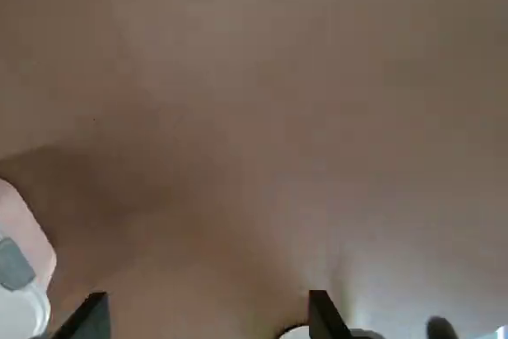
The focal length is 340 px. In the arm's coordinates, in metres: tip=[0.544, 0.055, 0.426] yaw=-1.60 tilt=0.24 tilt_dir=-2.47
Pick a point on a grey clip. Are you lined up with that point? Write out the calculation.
Grey clip: pixel (10, 264)
Spot straight below the gripper: (185, 136)
Offset right in the picture ~ -0.230 m
Offset up in the picture ~ -0.136 m
Picture right, in the arm's axes = (cos(yaw), sin(yaw)) = (cos(-1.60), sin(-1.60)) = (-0.029, -1.000)
Picture up, in the arm's axes = (-sin(yaw), cos(yaw)) = (1.000, -0.029)
Move = offset right * picture right + offset up * picture up = -0.230 * (-0.029, -1.000) + (-0.136) * (1.000, -0.029) = (-0.129, 0.234) m
Goal = tip + move = (0.544, 0.055) + (-0.129, 0.234) = (0.415, 0.289) m
Distance to move = sqrt((-0.129)**2 + 0.234**2) = 0.267 m
Lined up (within 0.02 m)? 0.267 >= 0.02, so no
